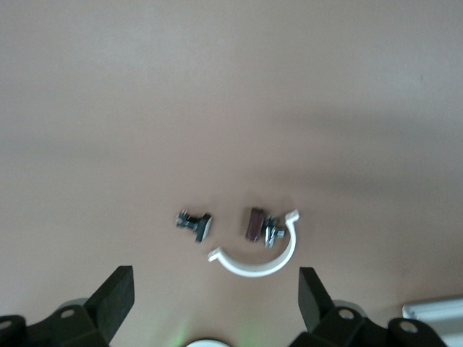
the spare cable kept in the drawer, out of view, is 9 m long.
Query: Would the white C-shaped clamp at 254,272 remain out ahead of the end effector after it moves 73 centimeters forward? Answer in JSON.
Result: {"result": false}
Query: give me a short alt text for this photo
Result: small parts on a plain surface below a black gripper
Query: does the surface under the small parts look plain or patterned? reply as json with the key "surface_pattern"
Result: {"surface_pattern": "plain"}
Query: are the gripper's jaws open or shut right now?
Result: open
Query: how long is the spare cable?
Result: the spare cable is 9 m long.
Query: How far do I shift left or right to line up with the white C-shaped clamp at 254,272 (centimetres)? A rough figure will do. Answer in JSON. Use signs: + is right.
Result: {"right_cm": 5}
